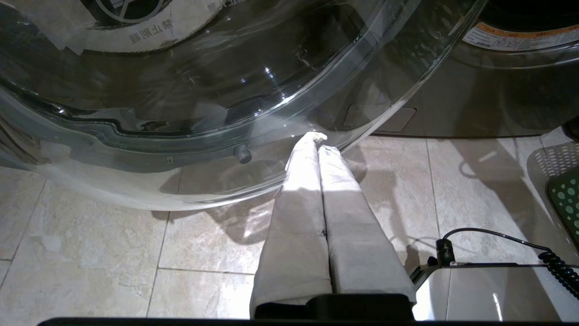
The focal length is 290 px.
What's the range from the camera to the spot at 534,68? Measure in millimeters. Roughly 559 millimeters.
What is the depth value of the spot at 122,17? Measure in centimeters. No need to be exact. The camera is 24 centimeters from the spot at 122,17.
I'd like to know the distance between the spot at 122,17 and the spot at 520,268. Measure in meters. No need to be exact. approx 0.59 meters
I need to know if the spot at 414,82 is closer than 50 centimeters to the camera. Yes.
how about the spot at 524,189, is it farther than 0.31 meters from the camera Yes.
